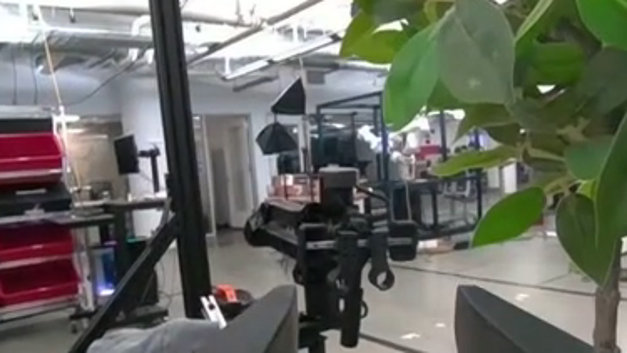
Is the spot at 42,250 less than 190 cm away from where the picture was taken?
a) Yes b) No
b) No

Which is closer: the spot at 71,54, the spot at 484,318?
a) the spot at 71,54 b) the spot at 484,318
b) the spot at 484,318

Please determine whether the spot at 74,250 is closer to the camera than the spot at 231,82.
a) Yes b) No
a) Yes

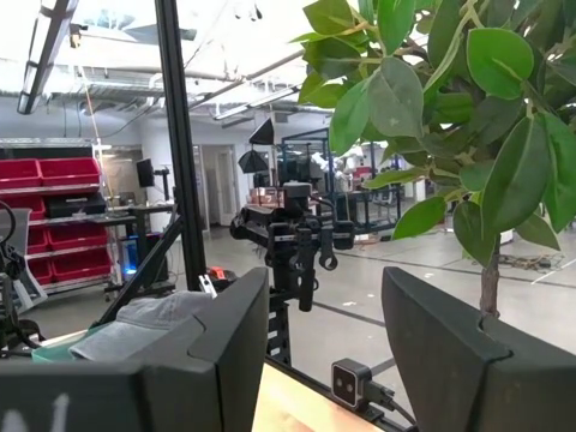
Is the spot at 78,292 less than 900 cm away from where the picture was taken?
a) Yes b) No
a) Yes

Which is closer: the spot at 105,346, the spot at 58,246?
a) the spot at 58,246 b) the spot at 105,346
b) the spot at 105,346

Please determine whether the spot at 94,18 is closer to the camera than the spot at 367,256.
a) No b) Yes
b) Yes

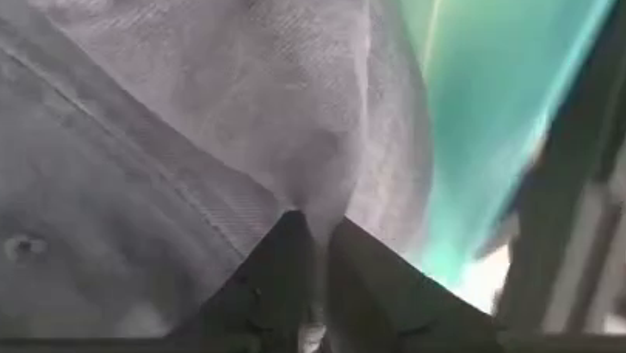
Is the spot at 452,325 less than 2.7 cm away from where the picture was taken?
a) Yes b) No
b) No

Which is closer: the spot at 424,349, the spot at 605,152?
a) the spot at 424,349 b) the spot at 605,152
a) the spot at 424,349

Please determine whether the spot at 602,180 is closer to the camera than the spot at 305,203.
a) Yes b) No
b) No

